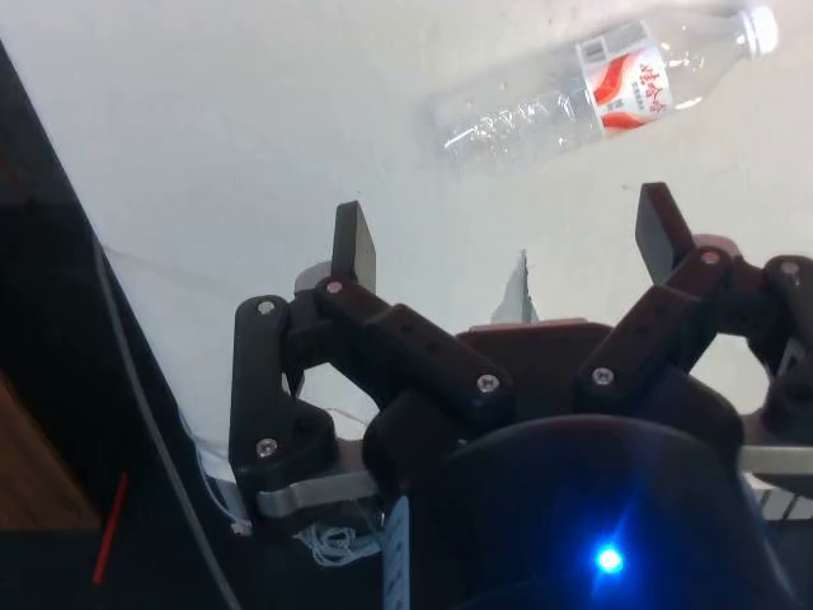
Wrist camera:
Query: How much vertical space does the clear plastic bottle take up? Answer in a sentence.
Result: In this pose, the height of the clear plastic bottle is 2.5 in.
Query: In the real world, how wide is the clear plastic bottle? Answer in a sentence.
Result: The breadth of the clear plastic bottle is about 2.7 in.
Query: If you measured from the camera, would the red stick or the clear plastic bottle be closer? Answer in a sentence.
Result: In the depth comparison of the red stick and the clear plastic bottle, the closer one is the clear plastic bottle.
